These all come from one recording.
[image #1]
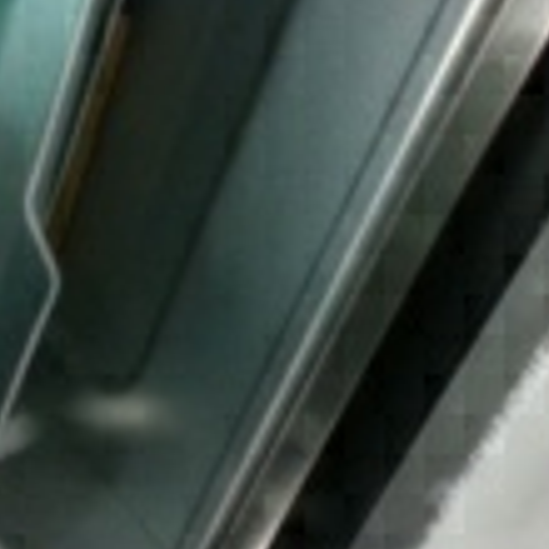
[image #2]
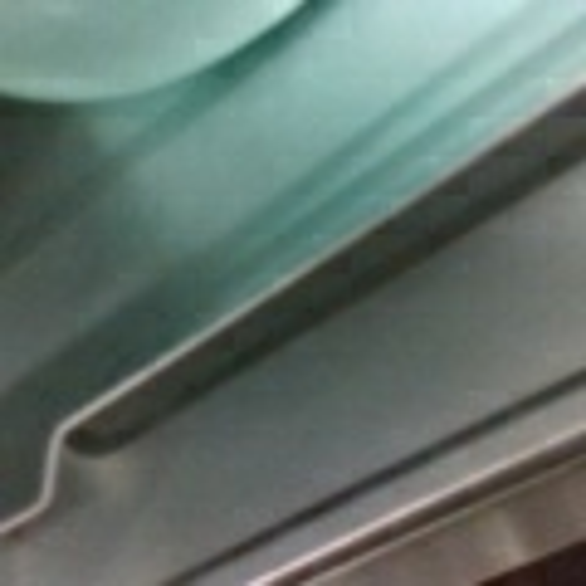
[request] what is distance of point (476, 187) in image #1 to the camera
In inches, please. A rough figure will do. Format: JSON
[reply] {"estimate_in": 6}
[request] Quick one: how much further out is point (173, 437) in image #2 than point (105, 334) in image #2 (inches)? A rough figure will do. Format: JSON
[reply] {"estimate_in": 3}
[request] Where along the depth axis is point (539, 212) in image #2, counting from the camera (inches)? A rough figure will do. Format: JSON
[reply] {"estimate_in": 5}
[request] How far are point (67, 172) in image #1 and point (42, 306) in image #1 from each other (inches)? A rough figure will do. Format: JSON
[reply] {"estimate_in": 4}
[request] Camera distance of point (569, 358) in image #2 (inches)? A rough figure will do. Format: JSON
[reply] {"estimate_in": 5}
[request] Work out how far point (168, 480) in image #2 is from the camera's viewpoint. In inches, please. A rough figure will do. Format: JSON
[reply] {"estimate_in": 6}
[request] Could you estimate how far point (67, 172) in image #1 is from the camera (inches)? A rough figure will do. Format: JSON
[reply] {"estimate_in": 8}
